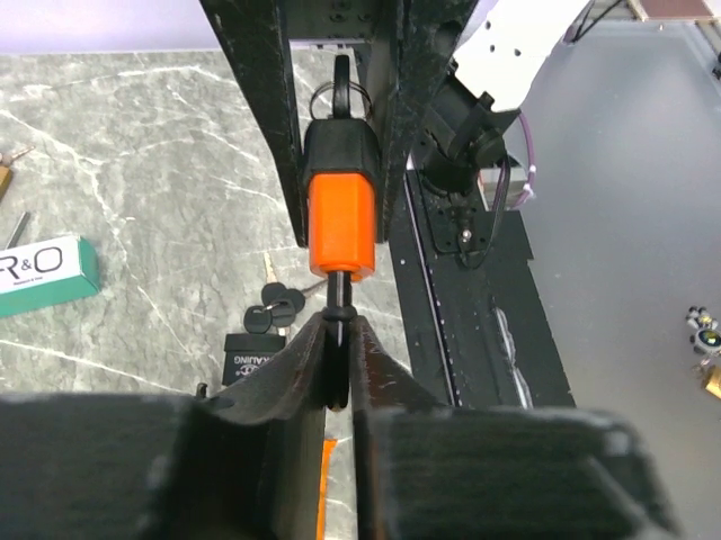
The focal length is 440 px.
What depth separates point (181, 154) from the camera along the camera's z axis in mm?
518

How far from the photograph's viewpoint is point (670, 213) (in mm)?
545

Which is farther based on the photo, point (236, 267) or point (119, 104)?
point (119, 104)

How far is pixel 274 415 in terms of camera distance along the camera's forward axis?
0.07 meters

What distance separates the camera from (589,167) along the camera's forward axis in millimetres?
563

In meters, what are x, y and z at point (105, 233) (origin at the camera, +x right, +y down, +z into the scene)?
(-0.271, -0.042, 0.468)

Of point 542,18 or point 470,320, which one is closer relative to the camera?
point 542,18

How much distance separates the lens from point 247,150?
1.738 ft

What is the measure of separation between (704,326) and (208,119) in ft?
2.01

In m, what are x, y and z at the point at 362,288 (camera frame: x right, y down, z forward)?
(0.003, 0.017, 0.467)

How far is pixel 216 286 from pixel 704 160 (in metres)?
0.65

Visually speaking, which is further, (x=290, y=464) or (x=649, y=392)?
(x=649, y=392)

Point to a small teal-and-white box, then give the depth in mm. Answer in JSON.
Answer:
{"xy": [41, 271], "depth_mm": 400}

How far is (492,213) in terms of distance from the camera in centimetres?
51.0

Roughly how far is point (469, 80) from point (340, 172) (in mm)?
313

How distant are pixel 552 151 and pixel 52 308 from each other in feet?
1.97

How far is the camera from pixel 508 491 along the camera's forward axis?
0.03m

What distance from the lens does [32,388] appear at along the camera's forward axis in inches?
15.62
